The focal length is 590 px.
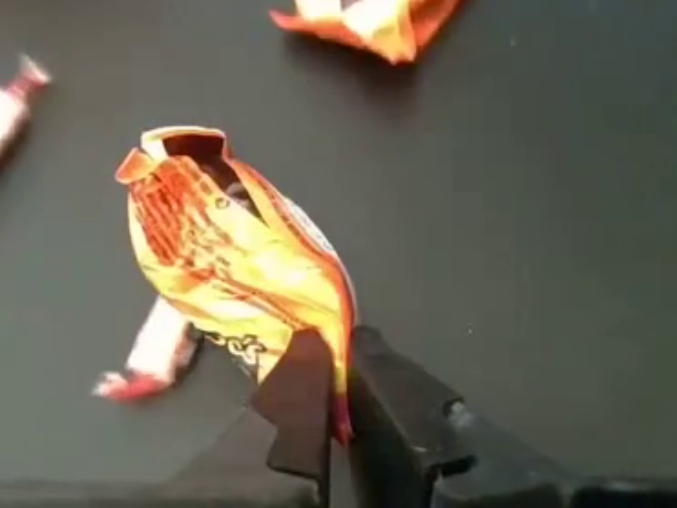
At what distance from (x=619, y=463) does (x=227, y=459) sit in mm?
120

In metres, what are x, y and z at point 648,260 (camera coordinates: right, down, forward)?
(0.084, 0.002, 0.169)

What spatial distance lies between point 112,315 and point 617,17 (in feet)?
0.626

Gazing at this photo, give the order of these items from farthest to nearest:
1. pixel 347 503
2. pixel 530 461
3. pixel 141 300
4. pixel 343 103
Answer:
pixel 343 103
pixel 141 300
pixel 347 503
pixel 530 461

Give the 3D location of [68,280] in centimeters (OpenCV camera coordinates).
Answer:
(-8.4, 0.8, 17.6)

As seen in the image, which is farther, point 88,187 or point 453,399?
point 88,187

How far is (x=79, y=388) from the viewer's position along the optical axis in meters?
0.161

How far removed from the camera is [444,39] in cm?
20.8

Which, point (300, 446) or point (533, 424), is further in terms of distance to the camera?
point (533, 424)

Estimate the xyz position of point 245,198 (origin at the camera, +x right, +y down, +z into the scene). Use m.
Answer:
(-0.019, -0.011, 0.121)

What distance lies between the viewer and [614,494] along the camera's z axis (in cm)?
3.7

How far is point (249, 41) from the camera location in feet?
0.702

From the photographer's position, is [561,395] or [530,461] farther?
[561,395]

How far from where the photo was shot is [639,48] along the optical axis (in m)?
0.201

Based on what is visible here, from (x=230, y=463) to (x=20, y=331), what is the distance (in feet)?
0.455

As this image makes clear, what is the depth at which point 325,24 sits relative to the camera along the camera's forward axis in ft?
0.640

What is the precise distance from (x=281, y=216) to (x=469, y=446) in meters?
0.063

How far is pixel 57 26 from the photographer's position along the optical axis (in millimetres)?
225

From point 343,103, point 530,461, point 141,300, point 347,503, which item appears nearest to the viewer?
point 530,461

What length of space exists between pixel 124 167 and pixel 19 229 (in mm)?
90

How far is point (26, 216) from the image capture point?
18.7cm

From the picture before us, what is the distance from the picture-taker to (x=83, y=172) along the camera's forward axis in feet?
0.635

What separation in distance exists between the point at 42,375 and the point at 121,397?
28 mm
